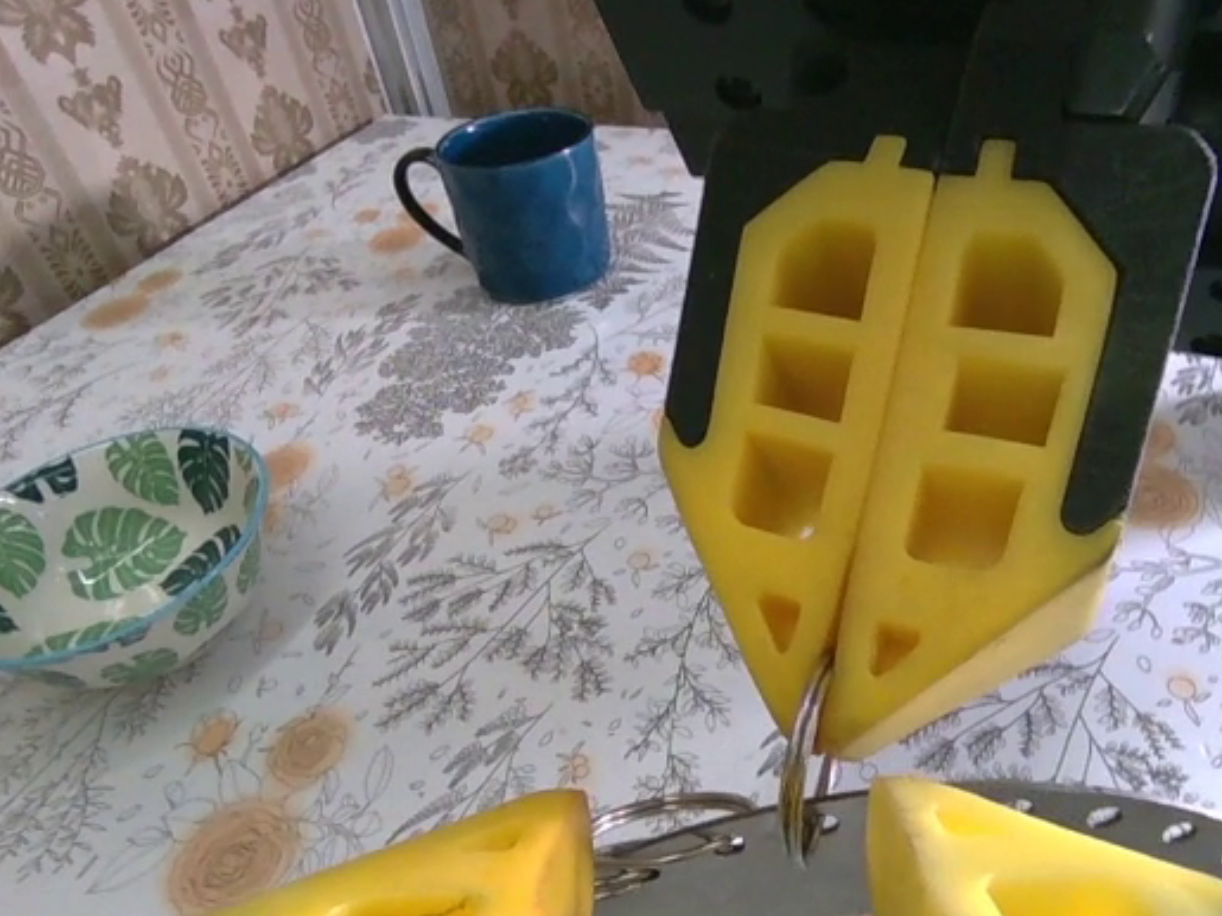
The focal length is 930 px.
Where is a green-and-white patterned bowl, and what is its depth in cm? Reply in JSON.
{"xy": [88, 549], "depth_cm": 37.6}
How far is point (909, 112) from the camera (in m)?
0.102
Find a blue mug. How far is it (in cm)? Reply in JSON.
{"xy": [520, 202], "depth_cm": 49.3}
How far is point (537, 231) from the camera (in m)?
0.508
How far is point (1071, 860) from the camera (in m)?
0.073
